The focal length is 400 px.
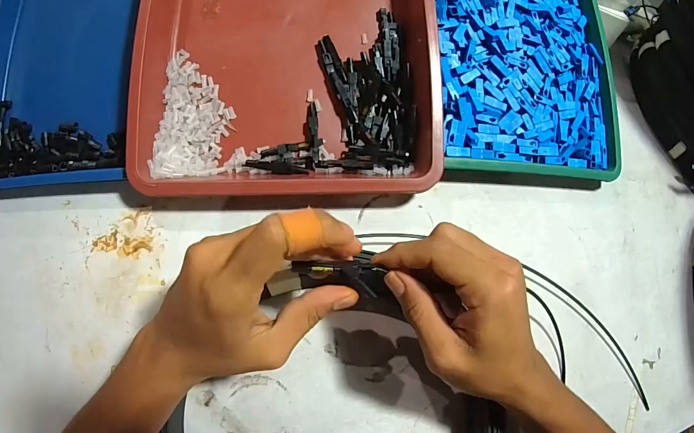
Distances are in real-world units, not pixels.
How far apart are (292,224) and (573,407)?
9.20 inches

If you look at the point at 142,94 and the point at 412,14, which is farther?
the point at 412,14

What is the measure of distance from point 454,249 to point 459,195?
16.0 centimetres

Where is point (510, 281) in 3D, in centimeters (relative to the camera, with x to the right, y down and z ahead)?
(9.0, 3.4, 20.0)

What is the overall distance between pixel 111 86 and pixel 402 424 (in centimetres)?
41.4

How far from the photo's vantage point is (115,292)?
0.29m

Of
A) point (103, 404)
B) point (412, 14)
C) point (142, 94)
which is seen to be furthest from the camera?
point (412, 14)

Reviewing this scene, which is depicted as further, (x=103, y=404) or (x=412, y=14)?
(x=412, y=14)

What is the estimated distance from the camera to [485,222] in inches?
13.99

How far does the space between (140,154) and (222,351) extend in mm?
195

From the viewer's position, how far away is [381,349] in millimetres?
303

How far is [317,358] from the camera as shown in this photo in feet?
0.97

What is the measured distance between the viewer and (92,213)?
12.55 inches

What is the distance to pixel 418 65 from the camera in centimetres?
33.7

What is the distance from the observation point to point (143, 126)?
300 millimetres

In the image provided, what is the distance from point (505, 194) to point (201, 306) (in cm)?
30.9

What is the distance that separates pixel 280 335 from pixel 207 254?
6.2 centimetres

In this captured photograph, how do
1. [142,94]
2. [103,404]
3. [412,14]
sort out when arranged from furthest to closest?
[412,14] > [142,94] > [103,404]

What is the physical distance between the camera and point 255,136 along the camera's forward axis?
34.8 cm

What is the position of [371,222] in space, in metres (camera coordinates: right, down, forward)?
(0.021, 0.005, 0.339)

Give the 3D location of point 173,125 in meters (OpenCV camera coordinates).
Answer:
(-0.158, -0.086, 0.333)

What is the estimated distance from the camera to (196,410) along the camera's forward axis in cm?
26.7
